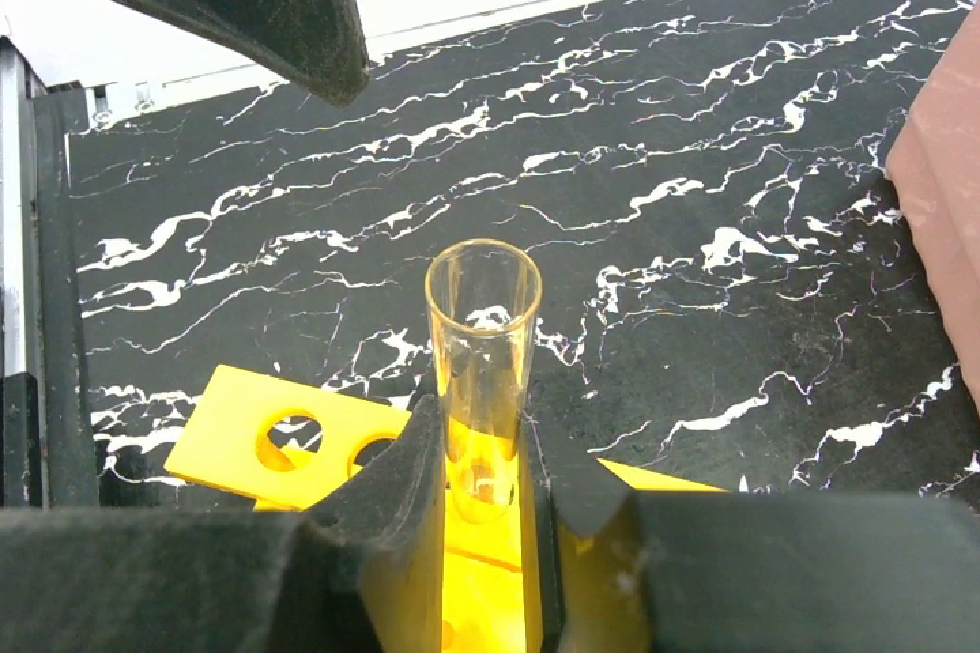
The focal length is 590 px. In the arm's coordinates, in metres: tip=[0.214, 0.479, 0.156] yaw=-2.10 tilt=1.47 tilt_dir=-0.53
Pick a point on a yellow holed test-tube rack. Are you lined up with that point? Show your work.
Yellow holed test-tube rack: pixel (227, 456)
Where the gripper would land if lowered vertically: (487, 408)
Offset right in the image ≈ -0.081 m
Offset up in the image ≈ 0.005 m (as if seen from straight overhead; perspective puts the point's pixel below the landing spot)
Image right, in the arm's axes = (cos(yaw), sin(yaw)) = (cos(-2.10), sin(-2.10)) = (-0.505, -0.863)
Image up, in the arm's axes = (-sin(yaw), cos(yaw)) = (0.863, -0.505)
Move = offset right × image right + offset up × image up = -0.081 × (-0.505, -0.863) + 0.005 × (0.863, -0.505) = (0.045, 0.067) m
Goal = tip + move = (0.214, 0.479) + (0.045, 0.067) = (0.259, 0.546) m
Length of the move = √(0.045² + 0.067²) = 0.081 m
Lined up (within 0.02 m)? 0.081 ≥ 0.02, so no
